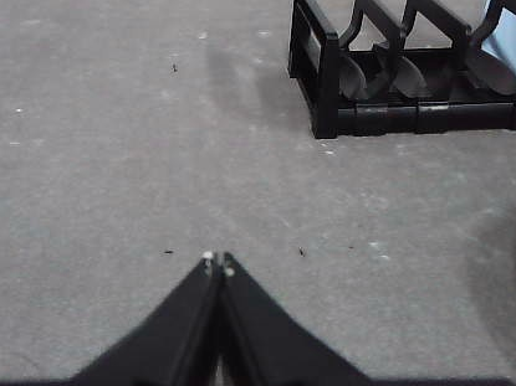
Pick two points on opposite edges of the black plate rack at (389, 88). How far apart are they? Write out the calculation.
Real size ≈ 9.1 cm
Opposite edges: (446, 8), (448, 129)
Size in the image = √((448 − 446)² + (129 − 8)²) = 121 px
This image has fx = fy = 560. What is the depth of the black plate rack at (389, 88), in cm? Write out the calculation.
Distance from the camera = focal length × real size ÷ size in the image = 560 × 9.1 ÷ 121 = 42.1 cm
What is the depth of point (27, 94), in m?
0.464
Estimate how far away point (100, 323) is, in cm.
26.7
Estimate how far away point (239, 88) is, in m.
0.476
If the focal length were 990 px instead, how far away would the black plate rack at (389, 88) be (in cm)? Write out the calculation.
Distance from the camera = focal length × real size ÷ size in the image = 990 × 9.1 ÷ 121 = 74.5 cm
